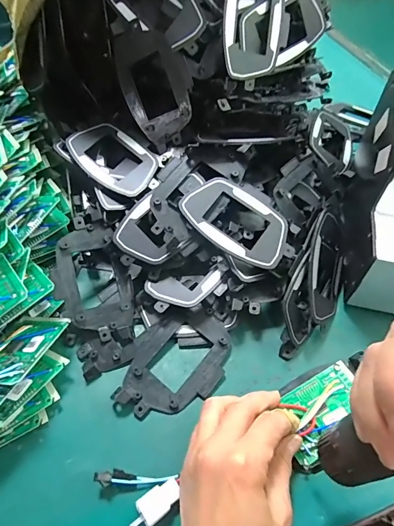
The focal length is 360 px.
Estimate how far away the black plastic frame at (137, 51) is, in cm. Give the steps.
Opposite edges: (121, 34), (165, 150)
Real size ≈ 12.3 cm
Size in pixels = sqrt((165 - 121)^2 + (150 - 34)^2) = 124 px
Distance = focal length * real size / size in pixels = 360 * 12.3 / 124 = 35.7 cm
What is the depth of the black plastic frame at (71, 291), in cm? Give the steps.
Opposite edges: (85, 227), (127, 338)
Real size ≈ 10.8 cm
Size in pixels = sqrt((127 - 85)^2 + (338 - 227)^2) = 119 px
Distance = focal length * real size / size in pixels = 360 * 10.8 / 119 = 32.7 cm
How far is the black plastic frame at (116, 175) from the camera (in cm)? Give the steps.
Opposite edges: (73, 134), (147, 187)
Real size ≈ 9.2 cm
Size in pixels = sqrt((147 - 73)^2 + (187 - 134)^2) = 91 px
Distance = focal length * real size / size in pixels = 360 * 9.2 / 91 = 36.4 cm
